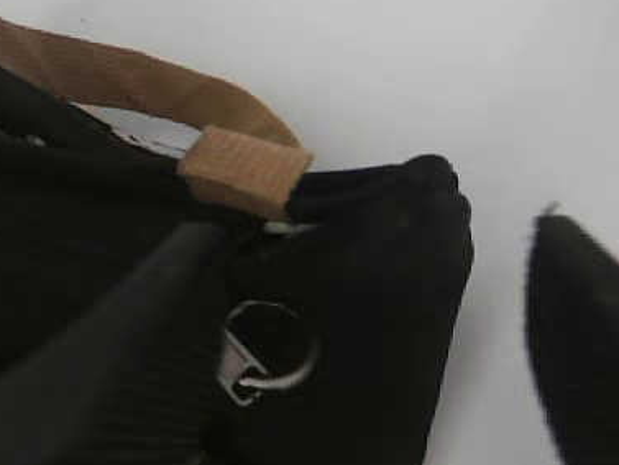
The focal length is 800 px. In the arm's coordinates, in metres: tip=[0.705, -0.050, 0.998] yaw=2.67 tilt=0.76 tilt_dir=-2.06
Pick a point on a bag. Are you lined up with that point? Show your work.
Bag: at (107, 324)
Spot straight below the gripper: (358, 359)
Gap right in the image ≈ -0.031 m
Gap up in the image ≈ -0.008 m, ignoring height (the point only appears above the landing spot because of the viewpoint)
Image right, in the arm's axes = (cos(yaw), sin(yaw)) = (cos(2.67), sin(2.67)) = (-0.891, 0.454)
Image up, in the arm's axes = (-sin(yaw), cos(yaw)) = (-0.454, -0.891)
Move = gap right × image right + gap up × image up = -0.031 × (-0.891, 0.454) + (-0.008) × (-0.454, -0.891) = (0.031, -0.007) m
Target = tip + move = (0.705, -0.050) + (0.031, -0.007) = (0.736, -0.057) m
Length of the move = √(0.031² + (-0.007)²) = 0.032 m
Lined up (within 0.02 m)? 0.032 ≥ 0.02, so no
